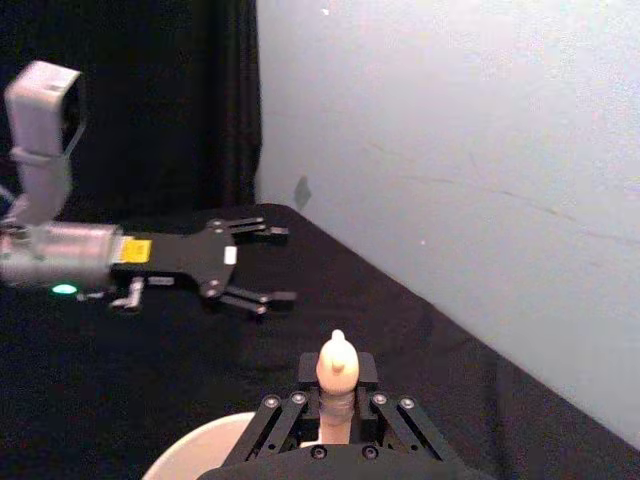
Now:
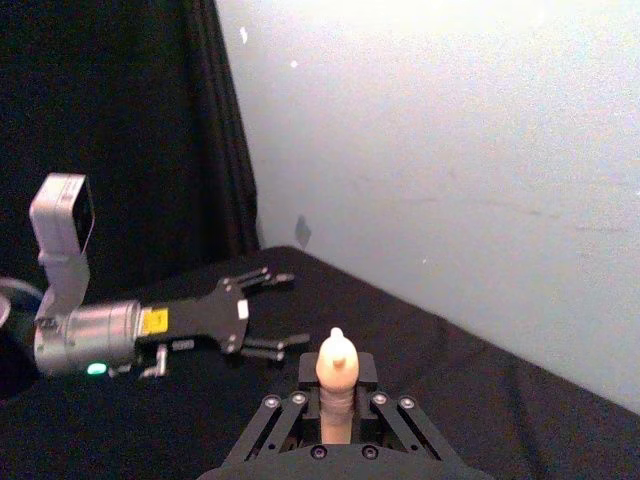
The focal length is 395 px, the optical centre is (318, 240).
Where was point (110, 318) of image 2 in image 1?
[87, 238]
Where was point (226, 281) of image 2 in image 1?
[217, 223]
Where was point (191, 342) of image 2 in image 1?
[170, 279]
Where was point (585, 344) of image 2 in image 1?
[571, 353]
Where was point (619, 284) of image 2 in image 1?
[622, 299]
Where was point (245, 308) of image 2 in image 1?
[233, 255]
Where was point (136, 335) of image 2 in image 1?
[112, 262]
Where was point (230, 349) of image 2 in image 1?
[210, 293]
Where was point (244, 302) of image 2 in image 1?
[232, 248]
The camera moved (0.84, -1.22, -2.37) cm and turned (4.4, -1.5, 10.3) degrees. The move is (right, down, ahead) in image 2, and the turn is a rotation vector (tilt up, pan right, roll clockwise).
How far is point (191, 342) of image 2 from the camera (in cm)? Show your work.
Match in image 1: (170, 279)
Lens distortion: small
Without the rotation = (170, 279) rotated by (-4.4, 1.5, -10.3) degrees = (192, 334)
Parallax in y = 334 - 342 = -8 px, too small to triangulate
Estimated depth ≈ 34.5 cm
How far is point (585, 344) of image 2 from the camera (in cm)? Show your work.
Match in image 1: (571, 353)
Lens distortion: small
Without the rotation = (571, 353) rotated by (-4.4, 1.5, -10.3) degrees = (611, 338)
Parallax in x = 611 - 585 = 26 px
Pixels from centre = 611 - 318 = 293 px
Depth = (focal length · move right - pixels from centre · move ahead) / parallax = (395 · 0.84 - 293 · (-2.37)) / 26 = (331.8 - (-694.41)) / 26 = 1026.21 / 26 = 39.5 cm
